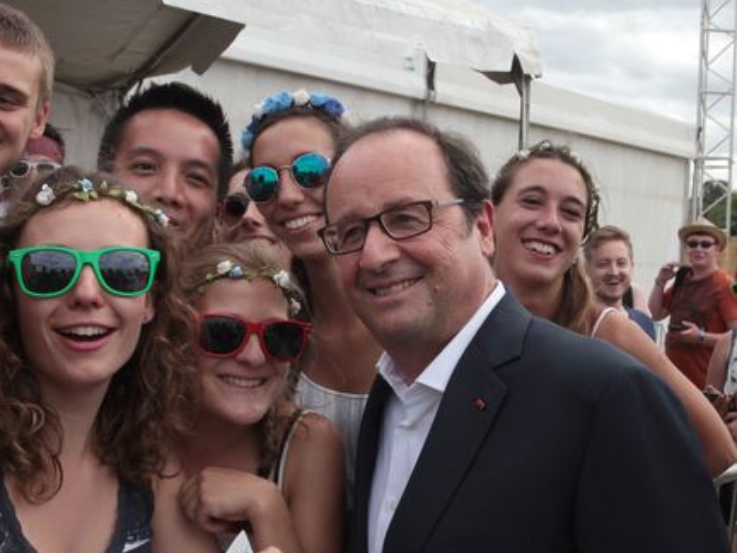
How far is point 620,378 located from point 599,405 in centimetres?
7

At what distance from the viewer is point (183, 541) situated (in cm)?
200

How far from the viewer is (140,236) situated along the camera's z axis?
203 cm

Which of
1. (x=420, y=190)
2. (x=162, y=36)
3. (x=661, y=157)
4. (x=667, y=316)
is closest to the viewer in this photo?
(x=420, y=190)

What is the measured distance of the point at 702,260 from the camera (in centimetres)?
774

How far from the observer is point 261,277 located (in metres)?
2.36

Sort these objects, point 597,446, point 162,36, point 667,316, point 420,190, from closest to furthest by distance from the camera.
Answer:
point 597,446 < point 420,190 < point 162,36 < point 667,316

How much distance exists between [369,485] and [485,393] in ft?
1.34

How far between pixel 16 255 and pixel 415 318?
864 millimetres

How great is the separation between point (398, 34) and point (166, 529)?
3.51 m

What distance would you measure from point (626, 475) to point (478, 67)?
405 centimetres

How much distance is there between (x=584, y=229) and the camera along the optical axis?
3075 mm

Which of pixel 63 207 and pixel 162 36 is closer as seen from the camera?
pixel 63 207

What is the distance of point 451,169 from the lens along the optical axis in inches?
79.7

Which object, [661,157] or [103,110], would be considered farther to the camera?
[661,157]

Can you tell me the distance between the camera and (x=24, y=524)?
172 centimetres

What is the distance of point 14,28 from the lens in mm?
2746

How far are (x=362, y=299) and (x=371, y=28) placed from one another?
10.2 feet

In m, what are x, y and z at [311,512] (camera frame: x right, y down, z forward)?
(-0.14, 0.58, 2.17)

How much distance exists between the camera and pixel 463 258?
1.96 metres

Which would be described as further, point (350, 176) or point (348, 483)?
point (348, 483)

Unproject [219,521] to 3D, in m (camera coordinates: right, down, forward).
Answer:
(-0.34, 0.56, 2.00)

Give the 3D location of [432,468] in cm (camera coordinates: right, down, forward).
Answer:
(13, 38, 175)
